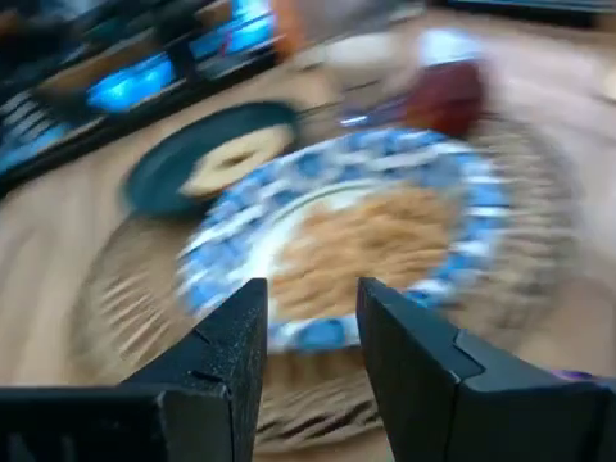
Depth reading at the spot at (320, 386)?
Estimated at 202 mm.
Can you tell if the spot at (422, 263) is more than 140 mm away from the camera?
yes
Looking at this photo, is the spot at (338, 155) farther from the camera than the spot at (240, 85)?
no
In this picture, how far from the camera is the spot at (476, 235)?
I'd say 186 mm.
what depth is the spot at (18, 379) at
Estimated at 268 mm.
